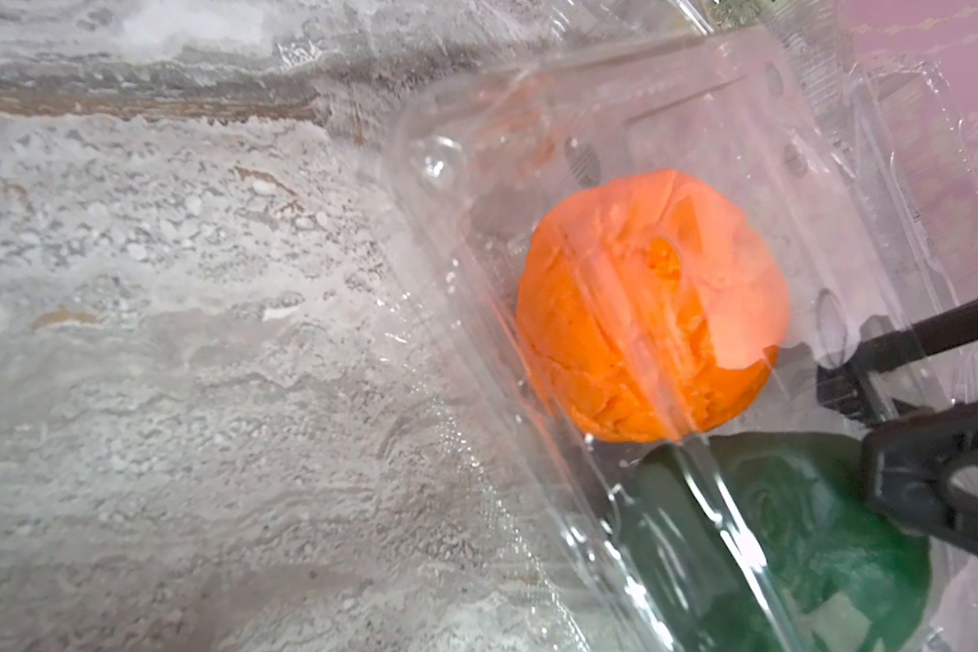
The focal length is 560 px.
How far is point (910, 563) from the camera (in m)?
0.120
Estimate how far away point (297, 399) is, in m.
0.125
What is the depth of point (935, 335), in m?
0.168
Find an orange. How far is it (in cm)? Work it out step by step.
Location: (655, 295)
Opposite edges: (616, 181), (686, 432)
Size in pixels = sqrt((686 - 616)^2 + (432 - 181)^2) = 261 px
Real size: about 5.9 cm
Depth = focal length * real size / size in pixels = 560 * 5.9 / 261 = 12.7 cm
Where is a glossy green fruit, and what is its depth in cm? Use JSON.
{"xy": [852, 569], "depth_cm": 12.2}
